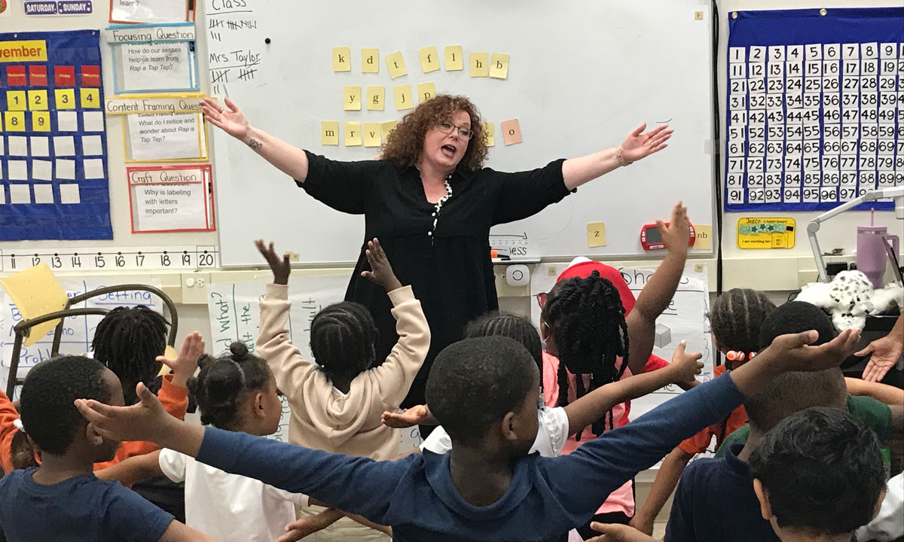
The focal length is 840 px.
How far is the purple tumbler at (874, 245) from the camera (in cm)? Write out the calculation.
Edge pixels: (874, 211), (872, 281)
Real size ~ 26.9 cm
Size in the image = sqrt((874 - 872)**2 + (281 - 211)**2) = 70 px
Depth = focal length * real size / size in the image = 840 * 26.9 / 70 = 322.8 cm
